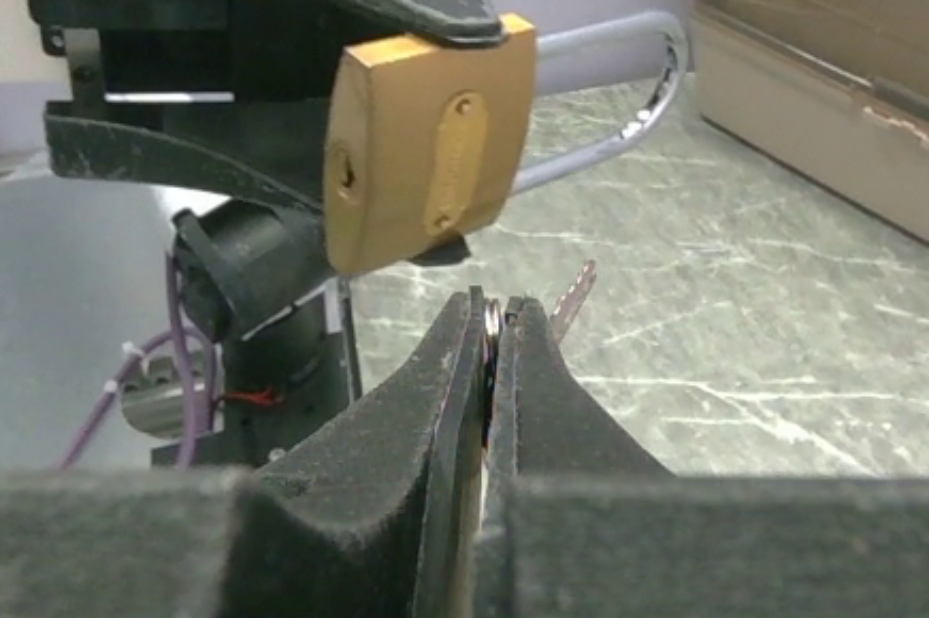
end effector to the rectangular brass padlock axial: 5.8 centimeters
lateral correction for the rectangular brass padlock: left
